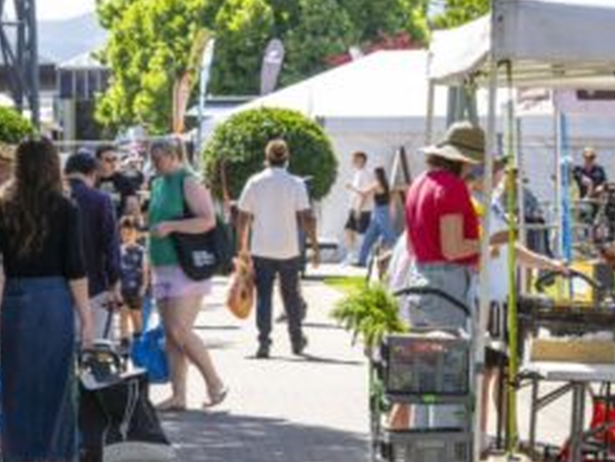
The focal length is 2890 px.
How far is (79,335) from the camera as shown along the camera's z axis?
43.8ft

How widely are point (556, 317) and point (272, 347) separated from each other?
14253mm

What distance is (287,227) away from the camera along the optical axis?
2406 cm

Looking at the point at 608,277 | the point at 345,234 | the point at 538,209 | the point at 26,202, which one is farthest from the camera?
the point at 345,234

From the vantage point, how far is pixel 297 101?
1867 inches

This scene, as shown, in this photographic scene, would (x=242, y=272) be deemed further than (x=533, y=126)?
No

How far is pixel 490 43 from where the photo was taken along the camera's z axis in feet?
40.8

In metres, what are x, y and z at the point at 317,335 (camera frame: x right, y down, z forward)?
(0.10, 1.06, 29.49)

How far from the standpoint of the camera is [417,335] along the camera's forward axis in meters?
13.4

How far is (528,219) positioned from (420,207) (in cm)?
2315

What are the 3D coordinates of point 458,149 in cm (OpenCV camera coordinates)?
(77, -42, 1484)

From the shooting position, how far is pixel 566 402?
21.0 metres

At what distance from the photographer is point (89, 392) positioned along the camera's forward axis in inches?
531

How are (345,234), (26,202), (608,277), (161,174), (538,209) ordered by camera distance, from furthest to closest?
(345,234), (538,209), (161,174), (608,277), (26,202)

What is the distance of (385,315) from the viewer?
13.5m

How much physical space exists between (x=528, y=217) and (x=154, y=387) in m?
17.8

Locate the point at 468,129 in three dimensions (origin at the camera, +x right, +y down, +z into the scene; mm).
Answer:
(827, -525, 14955)

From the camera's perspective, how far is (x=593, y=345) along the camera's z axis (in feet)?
42.1

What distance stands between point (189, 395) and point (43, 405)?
25.6 feet

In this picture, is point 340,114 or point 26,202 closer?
point 26,202

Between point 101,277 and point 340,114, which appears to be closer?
point 101,277

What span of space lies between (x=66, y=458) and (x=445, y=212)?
2541 mm

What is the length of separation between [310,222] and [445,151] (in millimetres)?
14123
